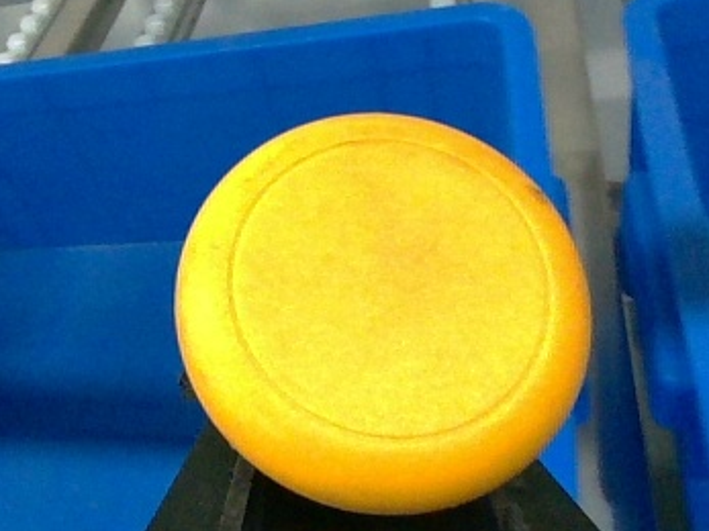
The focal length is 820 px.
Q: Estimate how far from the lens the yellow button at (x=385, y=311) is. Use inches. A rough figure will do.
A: 3 inches
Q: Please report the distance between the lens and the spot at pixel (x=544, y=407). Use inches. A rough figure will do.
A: 3 inches
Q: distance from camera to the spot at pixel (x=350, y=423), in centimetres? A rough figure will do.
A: 6 centimetres
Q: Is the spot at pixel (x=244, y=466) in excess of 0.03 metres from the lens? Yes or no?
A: Yes
